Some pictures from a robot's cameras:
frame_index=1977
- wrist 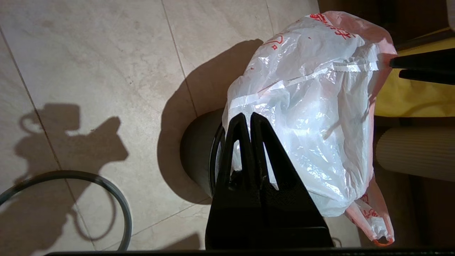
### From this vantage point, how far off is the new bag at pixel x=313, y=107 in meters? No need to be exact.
0.34

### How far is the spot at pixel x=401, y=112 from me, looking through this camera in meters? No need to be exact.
0.64

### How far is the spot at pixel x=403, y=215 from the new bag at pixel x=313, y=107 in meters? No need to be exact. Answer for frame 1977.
1.07

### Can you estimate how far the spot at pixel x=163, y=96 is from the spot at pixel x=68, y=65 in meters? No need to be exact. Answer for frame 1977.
0.20

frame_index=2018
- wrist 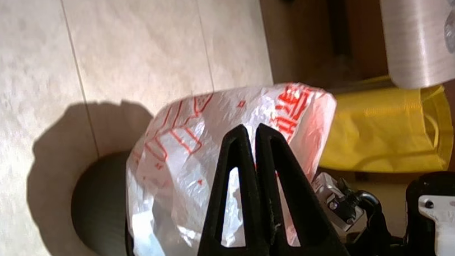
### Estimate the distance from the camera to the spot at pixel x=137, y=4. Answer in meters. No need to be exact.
0.71

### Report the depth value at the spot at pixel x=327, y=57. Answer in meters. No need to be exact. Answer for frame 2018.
1.14

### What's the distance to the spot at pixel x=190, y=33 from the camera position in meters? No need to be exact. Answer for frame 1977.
0.57

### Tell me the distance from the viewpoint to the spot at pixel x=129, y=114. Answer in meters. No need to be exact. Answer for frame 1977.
0.51

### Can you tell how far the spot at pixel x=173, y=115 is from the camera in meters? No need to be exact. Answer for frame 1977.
0.56

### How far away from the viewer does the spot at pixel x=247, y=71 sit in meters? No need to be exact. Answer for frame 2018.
0.92

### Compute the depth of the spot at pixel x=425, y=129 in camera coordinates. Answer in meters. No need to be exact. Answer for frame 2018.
0.71

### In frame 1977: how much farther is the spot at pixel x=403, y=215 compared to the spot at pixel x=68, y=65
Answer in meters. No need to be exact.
0.59

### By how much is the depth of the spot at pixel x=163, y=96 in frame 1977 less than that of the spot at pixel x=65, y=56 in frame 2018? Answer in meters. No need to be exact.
0.08

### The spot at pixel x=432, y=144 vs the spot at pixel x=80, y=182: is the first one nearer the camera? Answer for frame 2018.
No.

